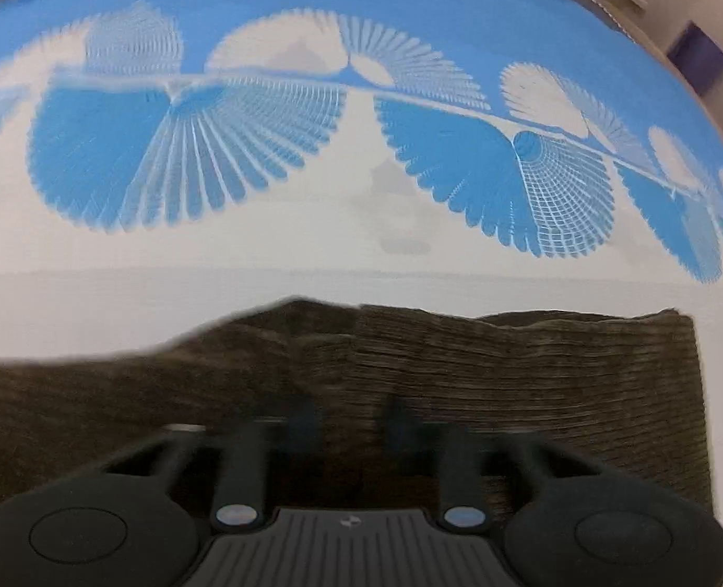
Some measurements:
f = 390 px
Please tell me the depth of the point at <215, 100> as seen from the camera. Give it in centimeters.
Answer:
Roughly 27.2 centimeters.
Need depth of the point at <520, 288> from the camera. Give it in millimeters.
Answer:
Roughly 263 millimeters.
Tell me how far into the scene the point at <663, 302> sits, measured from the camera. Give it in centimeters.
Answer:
Roughly 30.9 centimeters.
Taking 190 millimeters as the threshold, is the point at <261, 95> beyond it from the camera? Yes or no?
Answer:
Yes.
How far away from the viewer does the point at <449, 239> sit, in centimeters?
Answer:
Roughly 26.5 centimeters.
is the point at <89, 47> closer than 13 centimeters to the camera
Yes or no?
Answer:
No.
